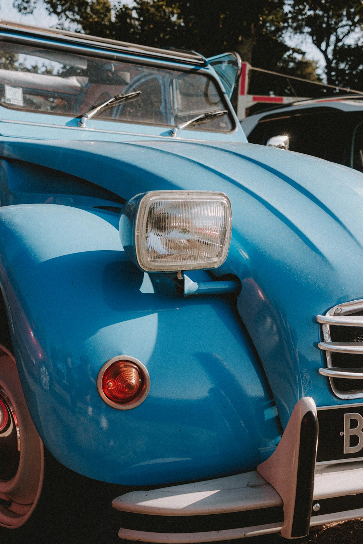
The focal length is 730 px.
(1) Between the headlight glass lens and the windshield wiper at pixel (106, 105), which is nearer the lens?
Solution: The headlight glass lens
(2) Which is farther away in this picture, point (288, 205) or the chrome signal light ring?
Solution: Point (288, 205)
(3) For this image, determine the depth of point (7, 464). In cm, please. A rough figure will do. Spell it out.
Solution: One hundred forty-five centimetres
(4) Between point (109, 164) and point (148, 205), which is further from where the shot was taken?
Solution: Point (109, 164)
(5) Please estimate how far the windshield wiper at pixel (106, 105) lies from the headlight glass lens at pixel (183, 230). In cm, please. A rough figure will do. Spell it out.
Solution: One hundred two centimetres
